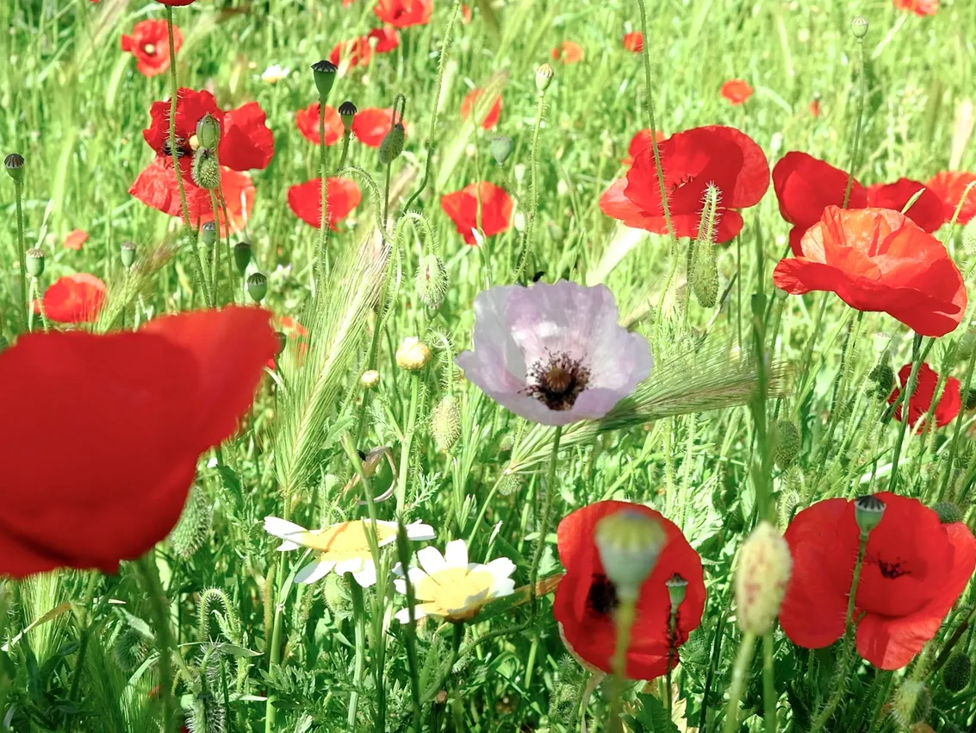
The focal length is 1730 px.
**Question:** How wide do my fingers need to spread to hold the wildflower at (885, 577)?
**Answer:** 2.5 inches.

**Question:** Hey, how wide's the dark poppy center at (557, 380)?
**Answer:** 0.9 inches.

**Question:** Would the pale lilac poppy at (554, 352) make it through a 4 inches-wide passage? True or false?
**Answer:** True.

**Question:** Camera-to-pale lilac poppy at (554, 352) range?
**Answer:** 22.8 inches.

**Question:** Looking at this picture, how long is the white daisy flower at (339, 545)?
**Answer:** 2.2 inches.

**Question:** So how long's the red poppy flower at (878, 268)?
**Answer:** 2.5 inches.

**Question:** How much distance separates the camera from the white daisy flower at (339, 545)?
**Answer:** 24.9 inches.

